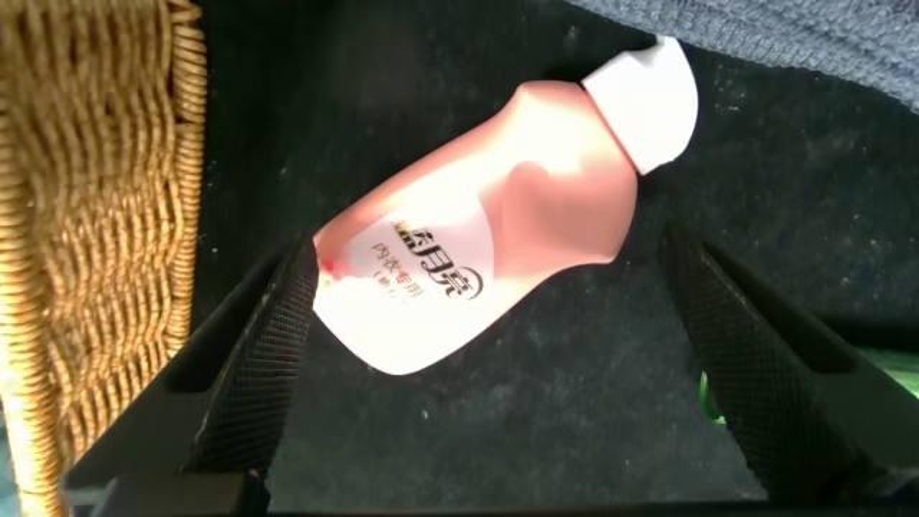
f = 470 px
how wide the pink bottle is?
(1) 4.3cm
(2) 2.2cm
(1) 4.3cm

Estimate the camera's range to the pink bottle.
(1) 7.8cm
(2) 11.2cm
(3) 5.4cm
(2) 11.2cm

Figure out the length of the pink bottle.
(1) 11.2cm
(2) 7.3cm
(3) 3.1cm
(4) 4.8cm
(1) 11.2cm

